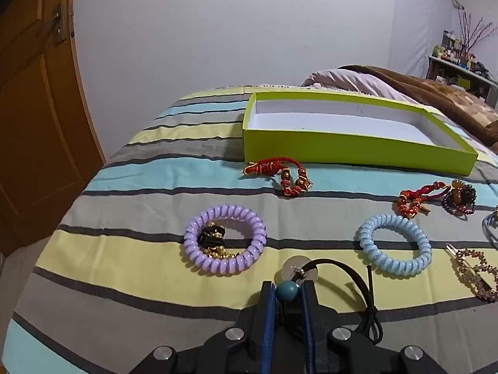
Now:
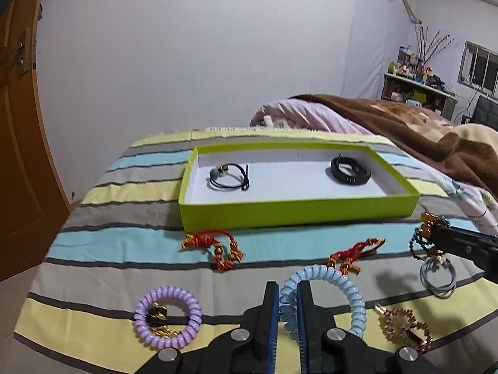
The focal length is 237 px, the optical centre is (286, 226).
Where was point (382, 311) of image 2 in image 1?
[454, 251]
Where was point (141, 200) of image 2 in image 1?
[195, 137]
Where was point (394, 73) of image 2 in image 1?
[438, 56]
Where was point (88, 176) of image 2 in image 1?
[128, 142]
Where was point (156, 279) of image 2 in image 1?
[212, 202]
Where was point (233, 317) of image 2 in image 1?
[301, 242]
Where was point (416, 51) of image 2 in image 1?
[459, 36]
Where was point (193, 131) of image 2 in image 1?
[246, 87]
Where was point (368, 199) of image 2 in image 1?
[430, 147]
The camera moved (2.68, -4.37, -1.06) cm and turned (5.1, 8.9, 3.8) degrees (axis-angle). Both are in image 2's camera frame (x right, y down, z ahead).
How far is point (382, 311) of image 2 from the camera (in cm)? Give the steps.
Same point in image 1: (454, 251)
Lens distortion: too large to triangulate
Depth by eye ≈ 17.5 cm
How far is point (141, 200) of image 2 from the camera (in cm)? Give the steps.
Same point in image 1: (195, 137)
Lens distortion: too large to triangulate
Depth by eye ≈ 25.6 cm
